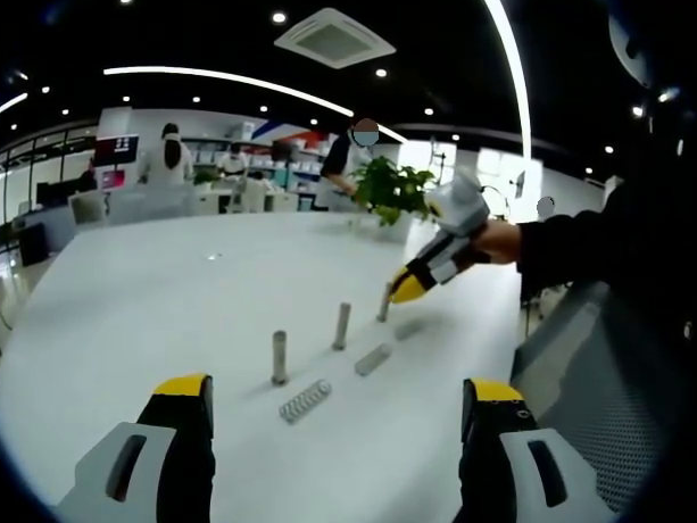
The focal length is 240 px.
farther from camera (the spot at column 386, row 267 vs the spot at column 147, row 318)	The spot at column 386, row 267
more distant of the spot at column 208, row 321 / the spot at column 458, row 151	The spot at column 458, row 151
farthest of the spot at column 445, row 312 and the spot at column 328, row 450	The spot at column 445, row 312
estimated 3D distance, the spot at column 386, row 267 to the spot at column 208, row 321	44 centimeters
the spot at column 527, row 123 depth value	248 centimeters
